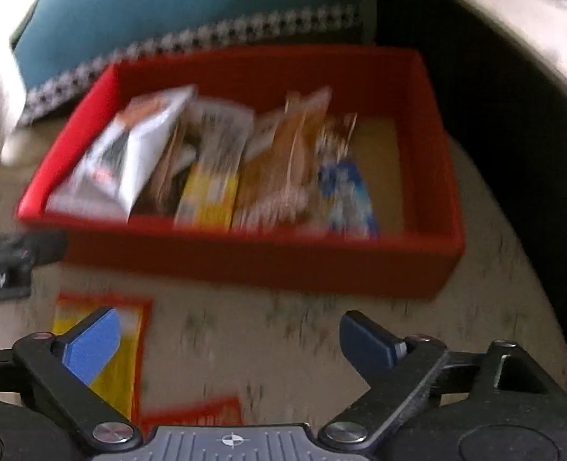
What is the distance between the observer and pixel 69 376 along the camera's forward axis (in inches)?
2.65

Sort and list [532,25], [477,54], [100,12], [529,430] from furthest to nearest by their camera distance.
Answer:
[100,12] → [477,54] → [532,25] → [529,430]

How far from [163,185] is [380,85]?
0.199 meters

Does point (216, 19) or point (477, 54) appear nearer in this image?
point (477, 54)

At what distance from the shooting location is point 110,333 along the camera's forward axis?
10.9 centimetres

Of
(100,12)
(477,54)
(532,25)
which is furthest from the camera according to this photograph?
(100,12)

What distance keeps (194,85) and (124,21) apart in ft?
0.302

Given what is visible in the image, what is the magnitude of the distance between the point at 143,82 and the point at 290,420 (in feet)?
1.026

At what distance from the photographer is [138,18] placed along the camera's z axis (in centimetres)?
30.9

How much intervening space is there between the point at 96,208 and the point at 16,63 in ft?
0.651

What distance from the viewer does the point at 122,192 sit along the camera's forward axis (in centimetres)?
23.7

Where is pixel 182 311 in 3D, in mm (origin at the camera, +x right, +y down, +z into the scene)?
(-67, 55, 259)

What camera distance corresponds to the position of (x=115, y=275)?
27.7cm

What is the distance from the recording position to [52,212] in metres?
0.226

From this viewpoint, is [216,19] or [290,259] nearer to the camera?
[290,259]

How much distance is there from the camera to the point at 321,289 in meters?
0.253

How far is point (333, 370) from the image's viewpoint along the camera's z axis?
234 mm

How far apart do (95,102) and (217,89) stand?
112mm

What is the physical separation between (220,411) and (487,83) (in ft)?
0.922

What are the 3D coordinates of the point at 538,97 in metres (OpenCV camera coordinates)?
(0.156, -0.077, 0.192)

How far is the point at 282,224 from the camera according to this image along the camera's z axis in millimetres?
241

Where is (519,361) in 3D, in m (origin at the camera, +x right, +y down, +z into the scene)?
(0.058, 0.031, 0.079)
